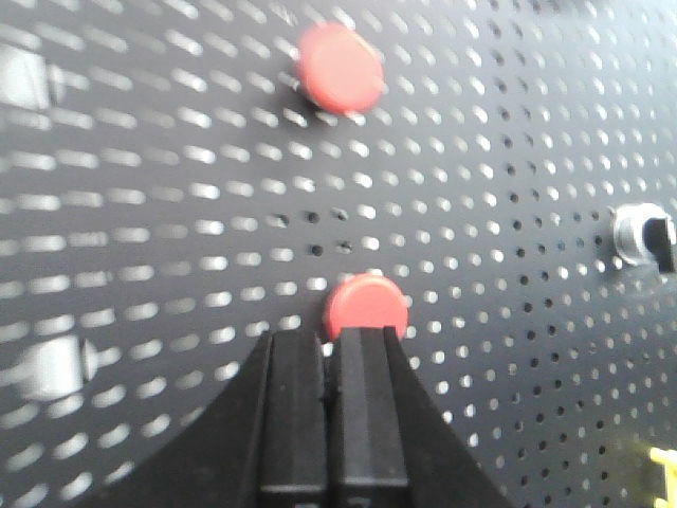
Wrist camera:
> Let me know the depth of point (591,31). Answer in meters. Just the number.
0.330
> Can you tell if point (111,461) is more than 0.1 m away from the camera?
yes
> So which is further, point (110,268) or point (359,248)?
point (359,248)
